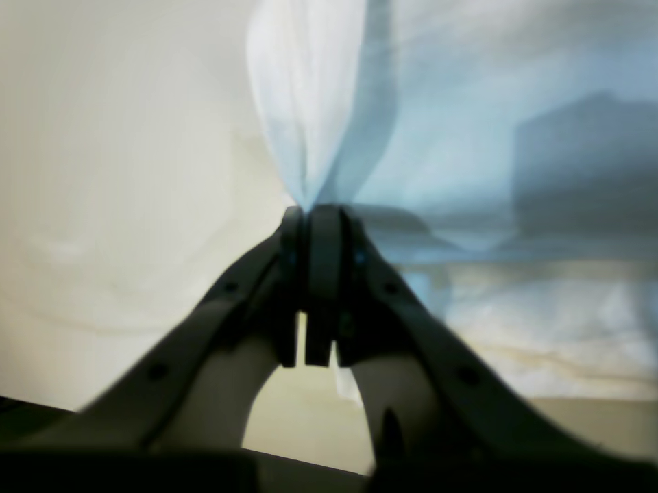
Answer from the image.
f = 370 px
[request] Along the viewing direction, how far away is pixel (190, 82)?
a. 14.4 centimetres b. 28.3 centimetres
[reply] a. 14.4 centimetres
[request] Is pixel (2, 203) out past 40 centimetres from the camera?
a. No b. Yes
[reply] a. No
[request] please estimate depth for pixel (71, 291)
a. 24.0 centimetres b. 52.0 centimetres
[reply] a. 24.0 centimetres
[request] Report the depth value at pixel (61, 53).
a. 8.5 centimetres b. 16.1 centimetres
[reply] b. 16.1 centimetres
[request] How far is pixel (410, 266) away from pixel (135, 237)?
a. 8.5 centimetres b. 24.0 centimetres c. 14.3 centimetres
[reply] c. 14.3 centimetres
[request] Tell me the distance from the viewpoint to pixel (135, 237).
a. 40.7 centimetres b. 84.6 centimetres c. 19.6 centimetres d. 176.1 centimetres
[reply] c. 19.6 centimetres
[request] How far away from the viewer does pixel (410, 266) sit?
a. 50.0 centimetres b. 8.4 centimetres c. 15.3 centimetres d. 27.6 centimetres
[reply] c. 15.3 centimetres
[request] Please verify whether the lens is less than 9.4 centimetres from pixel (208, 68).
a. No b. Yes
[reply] a. No
